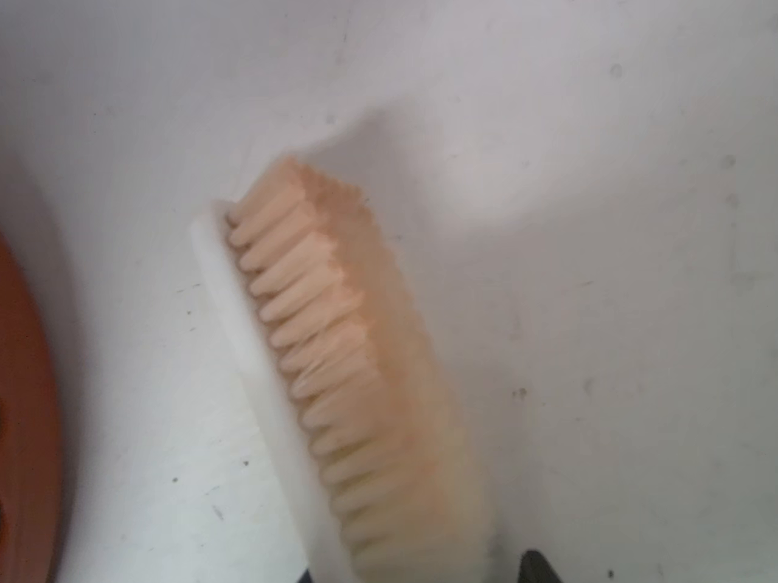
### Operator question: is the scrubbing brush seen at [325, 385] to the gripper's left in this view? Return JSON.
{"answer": true}

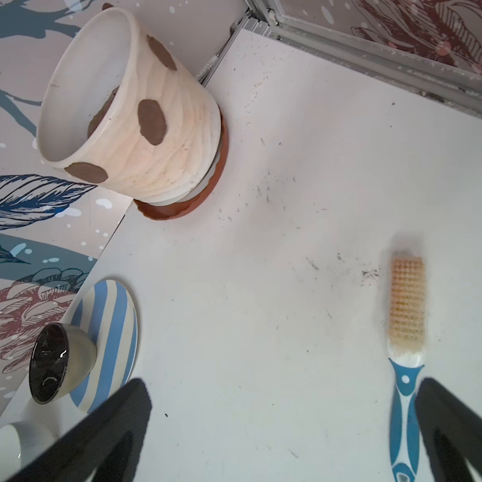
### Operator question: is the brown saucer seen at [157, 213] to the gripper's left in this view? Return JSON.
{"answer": true}

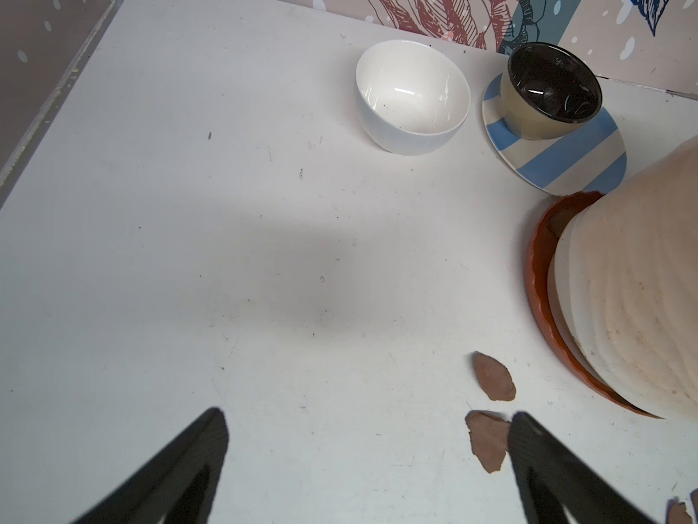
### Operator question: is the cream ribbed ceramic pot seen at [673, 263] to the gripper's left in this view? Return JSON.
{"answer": false}

